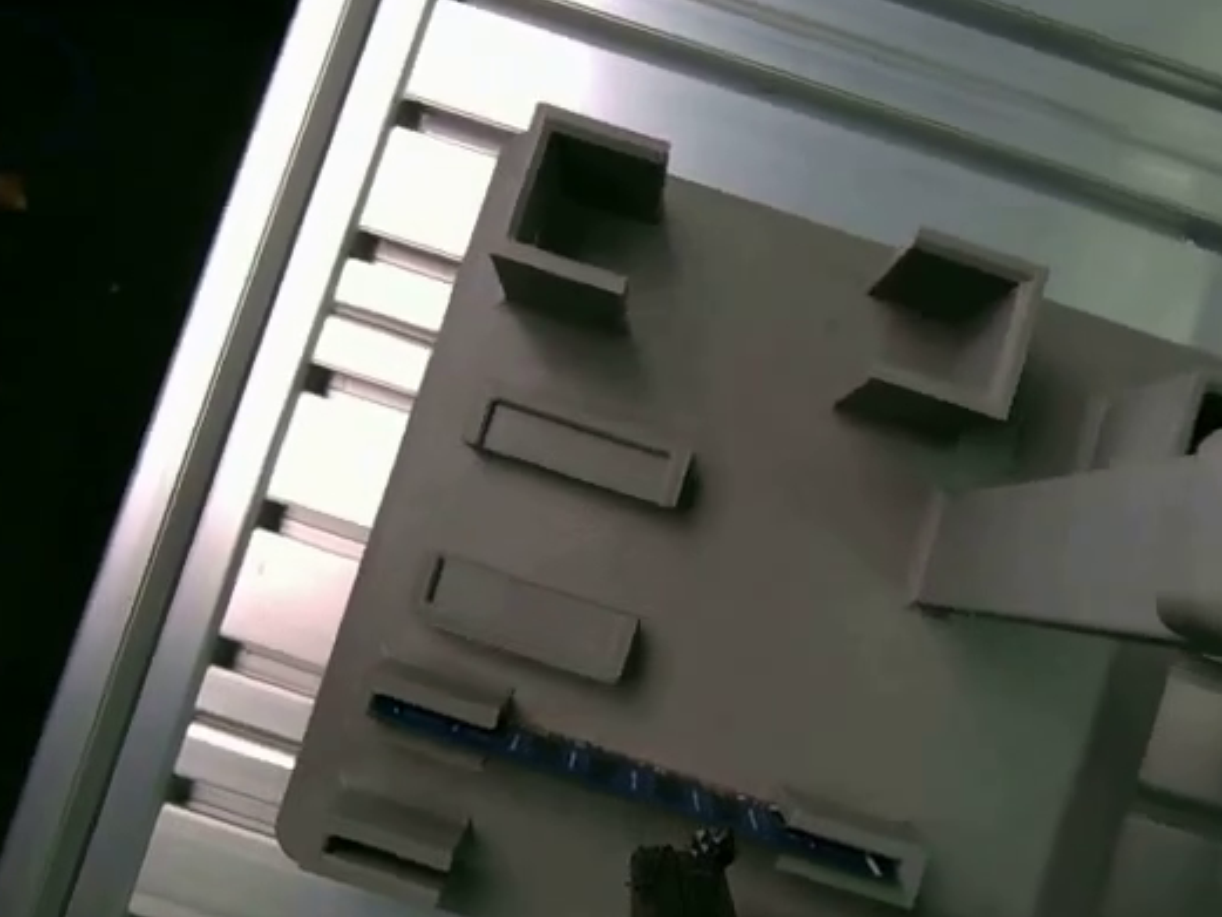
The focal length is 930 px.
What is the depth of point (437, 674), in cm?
24.6
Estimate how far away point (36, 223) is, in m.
1.056
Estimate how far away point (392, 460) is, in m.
0.255
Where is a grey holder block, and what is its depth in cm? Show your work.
Location: (958, 306)
Endpoints: (918, 429), (969, 246)
Size in pixels = sqrt((969 - 918)^2 + (429 - 246)^2) = 190 px
Real size: about 4.6 cm
Distance = focal length * real size / size in pixels = 930 * 4.6 / 190 = 22.5 cm
